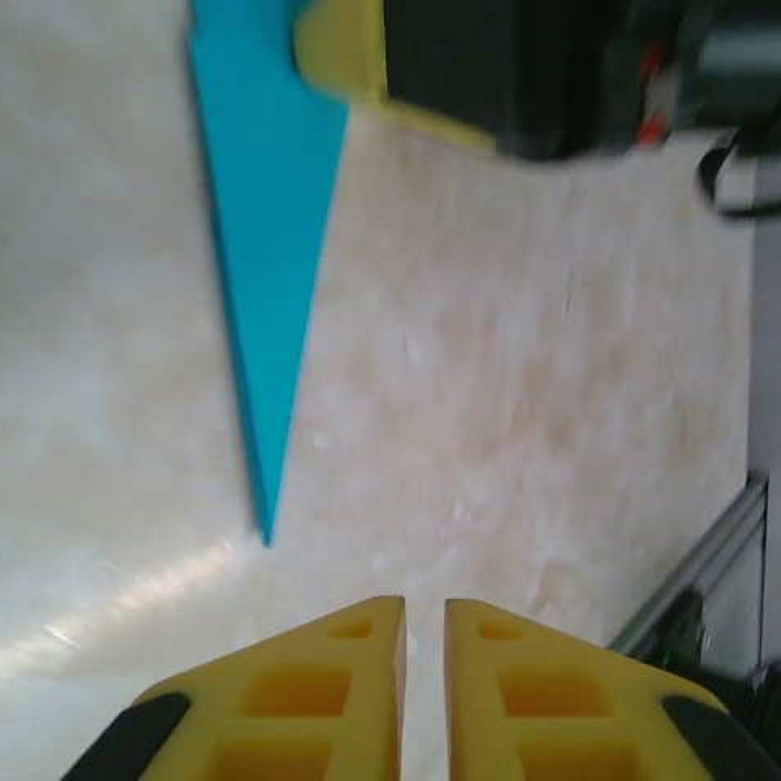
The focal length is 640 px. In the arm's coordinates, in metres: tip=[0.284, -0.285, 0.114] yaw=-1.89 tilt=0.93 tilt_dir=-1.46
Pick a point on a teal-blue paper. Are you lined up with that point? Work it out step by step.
Teal-blue paper: pixel (274, 134)
Spot straight below the gripper: (109, 503)
Gap right in the picture ≈ 0.050 m
Gap up in the picture ≈ 0.099 m
Picture right, in the arm's axes = (cos(yaw), sin(yaw)) = (cos(-1.89), sin(-1.89)) = (-0.314, -0.949)
Picture up, in the arm's axes = (-sin(yaw), cos(yaw)) = (0.949, -0.314)
Move = gap right × picture right + gap up × picture up = 0.050 × (-0.314, -0.949) + 0.099 × (0.949, -0.314) = (0.078, -0.079) m
New position = tip + move = (0.284, -0.285) + (0.078, -0.079) = (0.362, -0.364) m
Distance to move = √(0.078² + (-0.079)²) = 0.111 m
Lined up (within 0.02 m)? 0.111 ≥ 0.02, so no
